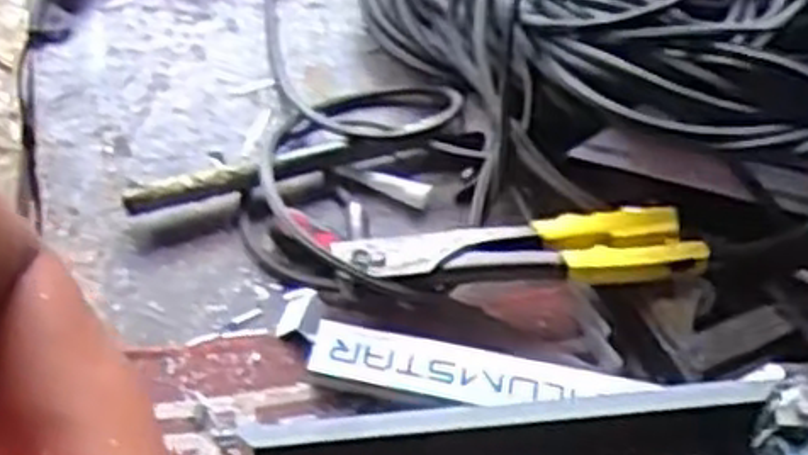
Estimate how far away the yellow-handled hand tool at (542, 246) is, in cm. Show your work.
Edge pixels: (350, 267), (699, 241)
Actual span parallel to the image plane ≈ 24.5 cm
Apparent span = √((699 - 350)² + (267 - 241)²) = 350 px
Focal length ≈ 1080 px
Depth = focal length × actual span / apparent span = 1080 × 24.5 / 350 = 75.6 cm
